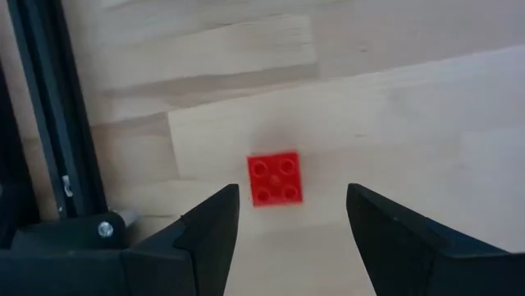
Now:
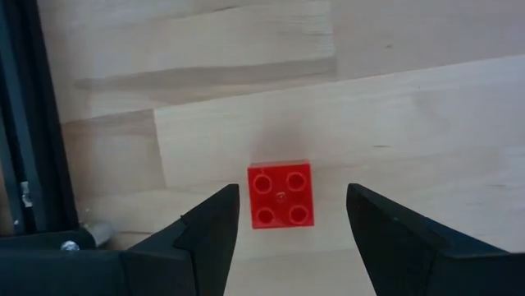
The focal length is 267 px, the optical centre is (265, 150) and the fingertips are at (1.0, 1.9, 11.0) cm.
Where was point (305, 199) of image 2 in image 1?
[295, 181]
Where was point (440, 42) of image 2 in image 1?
[407, 46]
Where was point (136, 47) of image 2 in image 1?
[150, 60]
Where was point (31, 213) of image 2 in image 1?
[72, 201]
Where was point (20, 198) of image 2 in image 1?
[62, 189]
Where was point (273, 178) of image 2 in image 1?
[268, 165]
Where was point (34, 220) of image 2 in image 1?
[75, 207]
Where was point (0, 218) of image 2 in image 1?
[47, 205]
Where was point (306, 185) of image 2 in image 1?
[296, 169]
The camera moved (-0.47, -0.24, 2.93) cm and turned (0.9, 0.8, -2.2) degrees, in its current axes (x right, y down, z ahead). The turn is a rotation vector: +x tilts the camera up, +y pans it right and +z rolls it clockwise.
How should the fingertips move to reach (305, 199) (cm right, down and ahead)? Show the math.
Match in image 1: (295, 181)
Lens distortion: small
Corrected for the turn = (295, 181) rotated by (-0.9, -0.8, 2.2) degrees = (290, 186)
Disparity in x = 290 - 305 = -15 px
Pixels from centre = 290 - 265 = 25 px
Depth = (focal length * move right - pixels from centre * move ahead) / disparity = (267 * (-0.47) - 25 * 2.93) / (-15) = (-125.49 - 73.25) / (-15) = -198.74 / (-15) = 13.2 cm
Right of the camera = (x - centre x) * depth / focal length = (305 - 265) * 13.2 / 267 = 2.0 cm
Down from the camera = (y - centre y) * depth / focal length = (199 - 150) * 13.2 / 267 = 2.4 cm
Offset = (right, down, depth) - fingertips = (2.0, 2.4, 13.2) - (1.0, 1.9, 11.0) = (1.0, 0.5, 2.2) cm
Between the fingers? no
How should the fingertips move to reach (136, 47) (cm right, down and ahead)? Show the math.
Match in image 1: (150, 60)
Lens distortion: small
Corrected for the turn = (150, 60) rotated by (-0.9, -0.8, 2.2) degrees = (150, 60)
Disparity in x = 150 - 136 = 14 px
Pixels from centre = 150 - 265 = -115 px
Depth = (focal length * move right - pixels from centre * move ahead) / disparity = (267 * (-0.47) - (-115) * 2.93) / 14 = (-125.49 - (-336.95)) / 14 = 211.46 / 14 = 15.1 cm
Right of the camera = (x - centre x) * depth / focal length = (136 - 265) * 15.1 / 267 = -7.3 cm
Down from the camera = (y - centre y) * depth / focal length = (47 - 150) * 15.1 / 267 = -5.8 cm
Offset = (right, down, depth) - fingertips = (-7.3, -5.8, 15.1) - (1.0, 1.9, 11.0) = (-8.3, -7.7, 4.1) cm
Between the fingers? no
